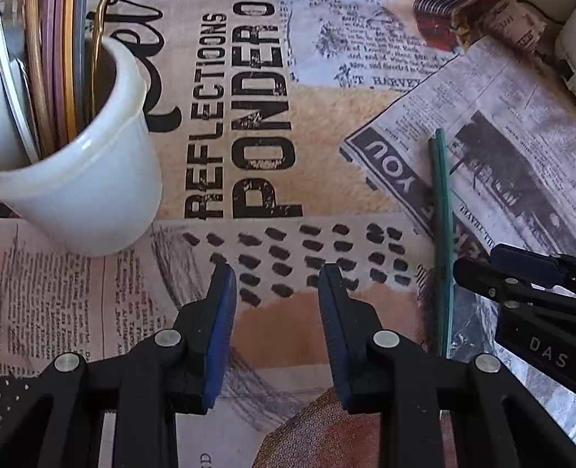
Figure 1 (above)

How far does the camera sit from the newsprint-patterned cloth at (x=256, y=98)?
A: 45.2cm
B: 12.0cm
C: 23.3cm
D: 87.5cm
C
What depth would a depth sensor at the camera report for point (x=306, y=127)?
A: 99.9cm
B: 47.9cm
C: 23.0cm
C
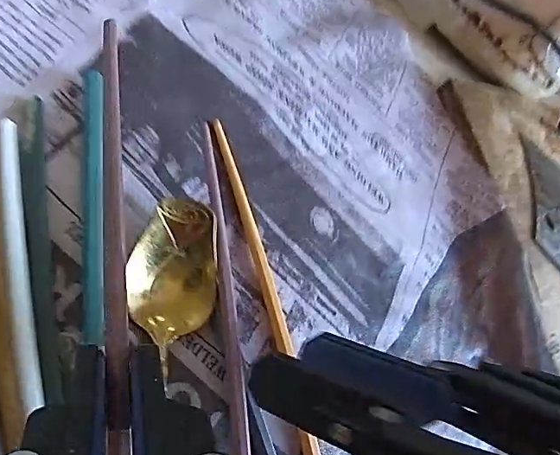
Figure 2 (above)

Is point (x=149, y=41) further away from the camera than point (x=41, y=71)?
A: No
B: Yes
B
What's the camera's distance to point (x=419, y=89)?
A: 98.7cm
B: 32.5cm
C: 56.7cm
B
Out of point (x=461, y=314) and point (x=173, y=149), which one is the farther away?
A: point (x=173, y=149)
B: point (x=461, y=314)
B
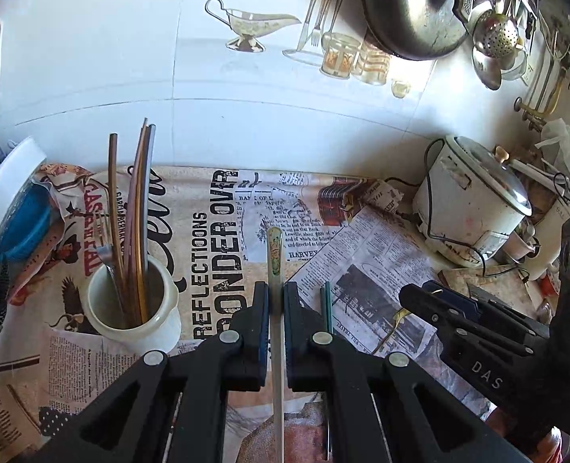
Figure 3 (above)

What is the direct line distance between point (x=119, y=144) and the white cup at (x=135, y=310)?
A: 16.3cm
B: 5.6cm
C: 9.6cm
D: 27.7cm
D
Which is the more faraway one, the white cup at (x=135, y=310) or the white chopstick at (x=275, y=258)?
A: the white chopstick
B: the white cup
B
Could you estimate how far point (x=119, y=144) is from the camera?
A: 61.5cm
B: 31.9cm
B
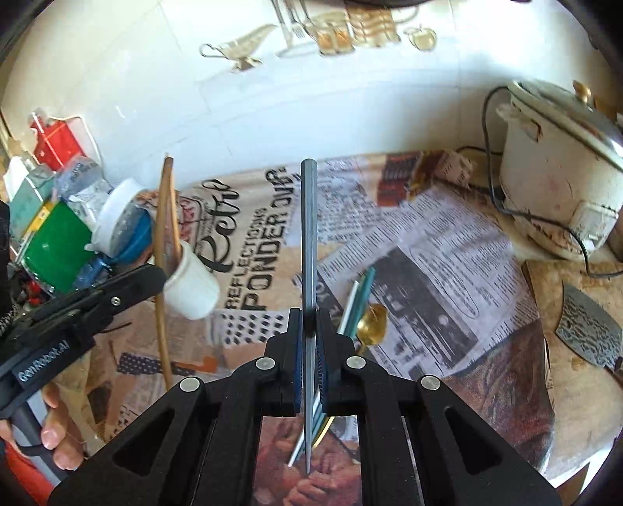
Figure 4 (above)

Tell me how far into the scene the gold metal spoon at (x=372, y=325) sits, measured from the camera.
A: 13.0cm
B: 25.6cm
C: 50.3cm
B
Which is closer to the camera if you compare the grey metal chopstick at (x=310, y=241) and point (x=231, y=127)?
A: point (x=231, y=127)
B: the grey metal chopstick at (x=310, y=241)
B
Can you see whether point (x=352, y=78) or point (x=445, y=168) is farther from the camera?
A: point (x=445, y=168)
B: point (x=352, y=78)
A
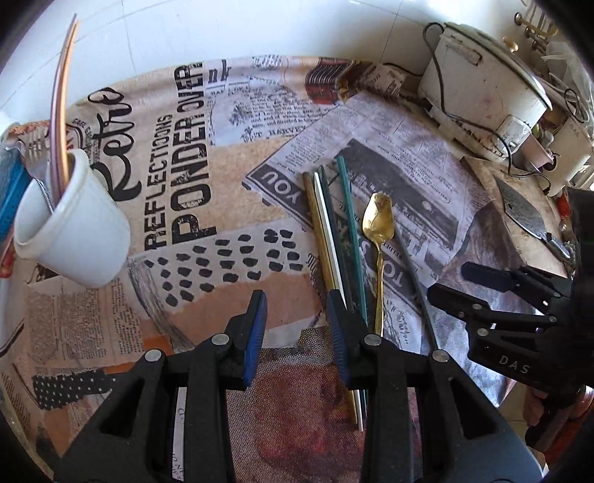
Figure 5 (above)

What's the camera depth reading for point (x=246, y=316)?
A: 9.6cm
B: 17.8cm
A
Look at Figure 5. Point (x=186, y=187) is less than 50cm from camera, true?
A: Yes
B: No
A
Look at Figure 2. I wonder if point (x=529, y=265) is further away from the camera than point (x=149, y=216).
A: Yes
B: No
A
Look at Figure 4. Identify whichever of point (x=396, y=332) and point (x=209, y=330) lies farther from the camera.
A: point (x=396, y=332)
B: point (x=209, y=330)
B
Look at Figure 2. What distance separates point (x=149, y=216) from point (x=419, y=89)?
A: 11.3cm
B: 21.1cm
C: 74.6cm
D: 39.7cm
B
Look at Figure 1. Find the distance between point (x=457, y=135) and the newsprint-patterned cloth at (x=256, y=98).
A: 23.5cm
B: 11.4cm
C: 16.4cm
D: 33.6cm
C
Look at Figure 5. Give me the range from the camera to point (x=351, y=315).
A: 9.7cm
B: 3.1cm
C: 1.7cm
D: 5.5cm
A
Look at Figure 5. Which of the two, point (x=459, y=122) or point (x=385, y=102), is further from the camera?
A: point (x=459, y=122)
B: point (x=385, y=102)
B
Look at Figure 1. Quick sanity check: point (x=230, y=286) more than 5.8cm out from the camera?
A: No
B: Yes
B
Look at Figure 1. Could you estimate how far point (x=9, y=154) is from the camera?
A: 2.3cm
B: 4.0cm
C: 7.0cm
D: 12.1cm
D
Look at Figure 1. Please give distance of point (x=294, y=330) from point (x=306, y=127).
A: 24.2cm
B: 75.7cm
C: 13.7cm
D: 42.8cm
C
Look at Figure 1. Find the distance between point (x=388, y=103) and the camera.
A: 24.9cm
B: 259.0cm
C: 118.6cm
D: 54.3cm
A
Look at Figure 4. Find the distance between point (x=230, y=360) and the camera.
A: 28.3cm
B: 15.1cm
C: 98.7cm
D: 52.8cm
A
